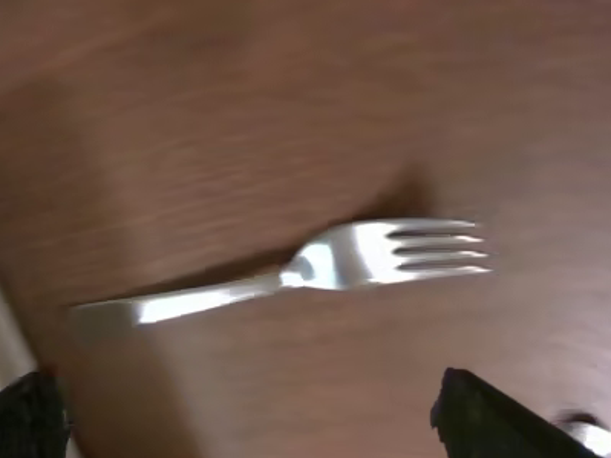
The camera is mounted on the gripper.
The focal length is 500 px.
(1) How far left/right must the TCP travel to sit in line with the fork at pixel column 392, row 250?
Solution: 2.1 inches right
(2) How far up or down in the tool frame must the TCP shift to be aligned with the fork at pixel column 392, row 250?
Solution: 0.9 inches down
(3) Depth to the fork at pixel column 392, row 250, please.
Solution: 7.5 inches
